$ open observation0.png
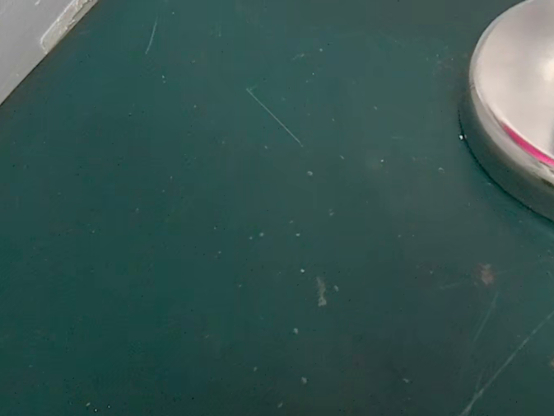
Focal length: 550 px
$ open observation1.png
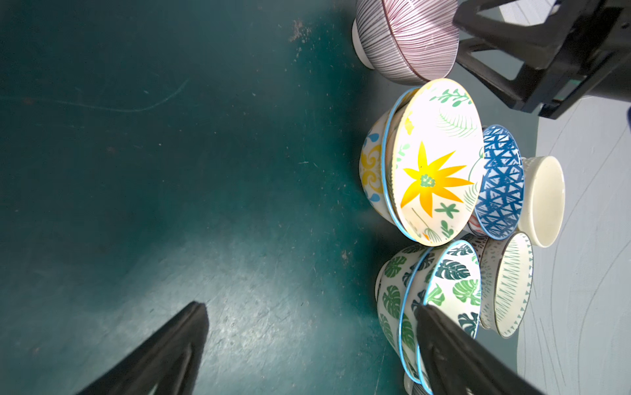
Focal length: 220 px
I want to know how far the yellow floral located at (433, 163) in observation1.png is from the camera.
21.7 centimetres.

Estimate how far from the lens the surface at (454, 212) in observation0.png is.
21.4 centimetres.

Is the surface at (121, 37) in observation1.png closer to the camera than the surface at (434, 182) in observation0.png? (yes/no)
Yes.

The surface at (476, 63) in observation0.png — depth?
23.8 centimetres.

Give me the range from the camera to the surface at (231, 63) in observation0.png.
30.1 centimetres.

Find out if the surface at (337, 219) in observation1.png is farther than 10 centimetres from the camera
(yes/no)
Yes.

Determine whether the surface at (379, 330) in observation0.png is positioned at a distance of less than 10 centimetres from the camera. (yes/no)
No.

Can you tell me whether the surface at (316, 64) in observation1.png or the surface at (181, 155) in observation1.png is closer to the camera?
The surface at (181, 155) in observation1.png.

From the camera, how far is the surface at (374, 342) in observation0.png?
18.7 centimetres.

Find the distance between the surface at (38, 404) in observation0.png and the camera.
19.9 centimetres.

